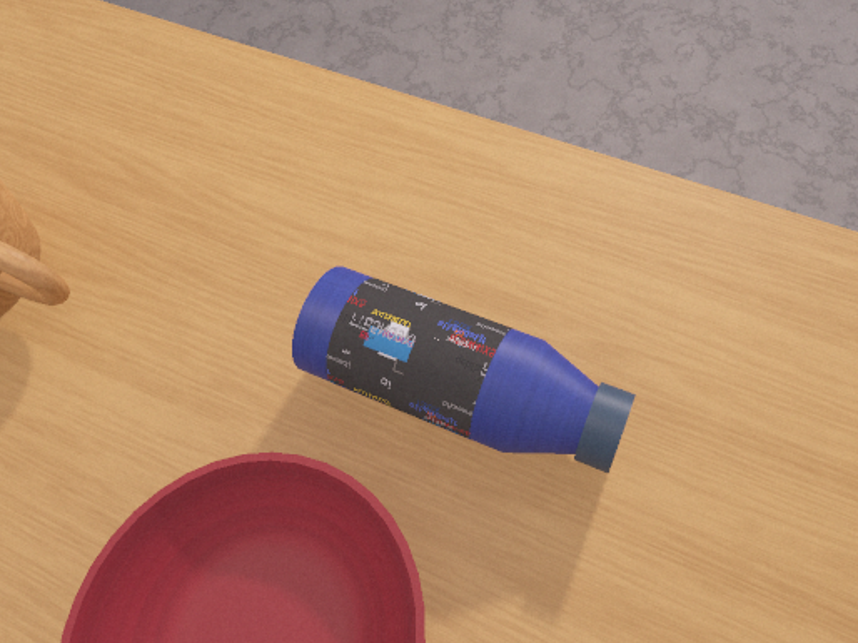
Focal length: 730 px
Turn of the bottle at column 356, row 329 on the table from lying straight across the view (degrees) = 25
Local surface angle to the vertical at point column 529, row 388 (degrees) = 68
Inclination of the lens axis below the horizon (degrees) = 65
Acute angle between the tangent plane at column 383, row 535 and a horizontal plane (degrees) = 55
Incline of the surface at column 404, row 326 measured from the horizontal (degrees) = 4
